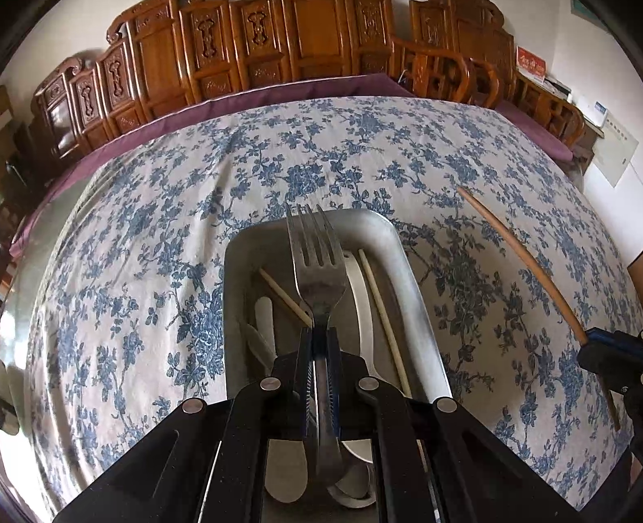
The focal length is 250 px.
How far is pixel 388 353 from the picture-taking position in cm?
17.8

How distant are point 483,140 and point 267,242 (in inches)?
17.82

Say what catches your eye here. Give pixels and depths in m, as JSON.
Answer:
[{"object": "blue floral-clothed desk", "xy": [148, 255], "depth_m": 0.242}, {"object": "grey rectangular utensil bin", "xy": [418, 296], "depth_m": 0.145}, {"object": "silver metal fork", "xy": [316, 255], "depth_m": 0.142}]

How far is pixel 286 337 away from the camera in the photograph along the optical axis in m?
0.184

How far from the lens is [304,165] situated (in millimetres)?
310

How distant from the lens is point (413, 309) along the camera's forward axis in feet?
0.515

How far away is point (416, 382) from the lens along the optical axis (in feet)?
0.524

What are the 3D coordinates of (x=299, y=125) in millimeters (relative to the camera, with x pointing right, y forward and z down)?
(-36, 382, -231)

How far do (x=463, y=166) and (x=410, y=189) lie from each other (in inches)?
4.88

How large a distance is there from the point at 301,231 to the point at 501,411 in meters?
0.215

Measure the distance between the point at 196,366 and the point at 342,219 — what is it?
0.551 ft

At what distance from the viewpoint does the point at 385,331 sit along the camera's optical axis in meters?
0.186

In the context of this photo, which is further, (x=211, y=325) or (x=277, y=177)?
(x=277, y=177)

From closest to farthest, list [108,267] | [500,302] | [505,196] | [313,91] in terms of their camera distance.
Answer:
[500,302], [108,267], [505,196], [313,91]

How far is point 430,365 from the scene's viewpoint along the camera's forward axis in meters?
0.136

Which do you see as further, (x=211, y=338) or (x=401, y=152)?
(x=401, y=152)

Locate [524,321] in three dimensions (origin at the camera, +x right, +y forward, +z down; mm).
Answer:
(200, 182, 56)

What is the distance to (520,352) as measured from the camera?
166 millimetres
